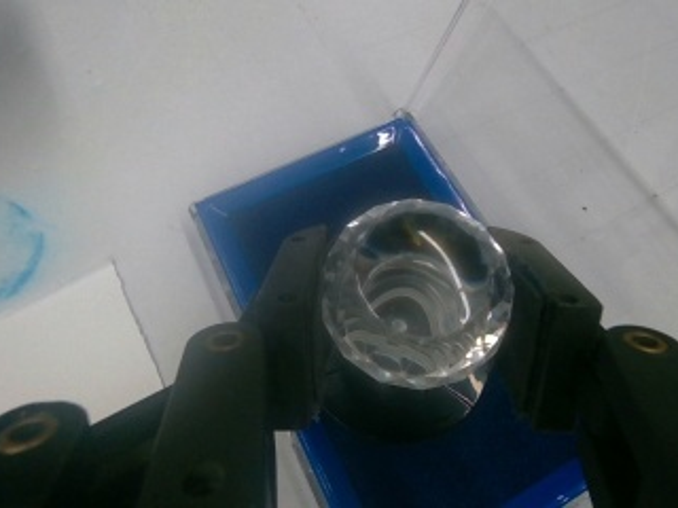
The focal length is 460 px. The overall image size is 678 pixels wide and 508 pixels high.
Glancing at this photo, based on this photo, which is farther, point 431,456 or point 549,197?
point 549,197

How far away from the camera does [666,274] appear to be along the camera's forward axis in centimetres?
16.0

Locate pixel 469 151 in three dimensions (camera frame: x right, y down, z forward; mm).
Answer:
(53, -41, 182)

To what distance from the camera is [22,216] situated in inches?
6.97

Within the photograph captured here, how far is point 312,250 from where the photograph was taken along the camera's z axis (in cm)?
9.6

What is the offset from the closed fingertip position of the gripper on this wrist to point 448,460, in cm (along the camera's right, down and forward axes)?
(1.4, 5.1, 1.5)

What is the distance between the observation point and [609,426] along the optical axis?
63 mm

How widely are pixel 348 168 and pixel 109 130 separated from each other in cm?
10.2

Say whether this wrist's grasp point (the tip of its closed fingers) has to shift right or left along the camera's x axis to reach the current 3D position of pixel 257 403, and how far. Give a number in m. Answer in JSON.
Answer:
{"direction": "left", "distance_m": 0.027}

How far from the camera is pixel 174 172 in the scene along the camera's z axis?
0.183 m

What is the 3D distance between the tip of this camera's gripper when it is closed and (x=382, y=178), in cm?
6.0

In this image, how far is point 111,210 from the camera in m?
0.177

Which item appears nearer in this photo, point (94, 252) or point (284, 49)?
point (94, 252)

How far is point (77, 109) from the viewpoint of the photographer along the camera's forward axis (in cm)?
19.6

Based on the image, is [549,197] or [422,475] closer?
[422,475]

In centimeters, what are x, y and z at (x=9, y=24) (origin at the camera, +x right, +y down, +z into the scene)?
(-14.7, -10.3, 21.6)

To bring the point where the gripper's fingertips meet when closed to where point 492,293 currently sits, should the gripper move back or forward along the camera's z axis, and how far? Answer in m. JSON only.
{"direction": "back", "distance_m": 0.029}

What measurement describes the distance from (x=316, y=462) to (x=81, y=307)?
3.82 inches

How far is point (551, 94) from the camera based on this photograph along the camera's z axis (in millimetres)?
193

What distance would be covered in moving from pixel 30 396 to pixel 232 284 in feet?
0.238

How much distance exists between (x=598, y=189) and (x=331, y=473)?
5.63 inches

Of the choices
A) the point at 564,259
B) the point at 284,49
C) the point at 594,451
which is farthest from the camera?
the point at 284,49

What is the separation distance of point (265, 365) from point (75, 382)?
0.372ft

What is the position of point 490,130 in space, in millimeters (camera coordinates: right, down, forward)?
(63, -51, 186)

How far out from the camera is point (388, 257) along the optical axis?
91mm

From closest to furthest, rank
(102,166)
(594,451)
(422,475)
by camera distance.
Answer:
(594,451) < (422,475) < (102,166)
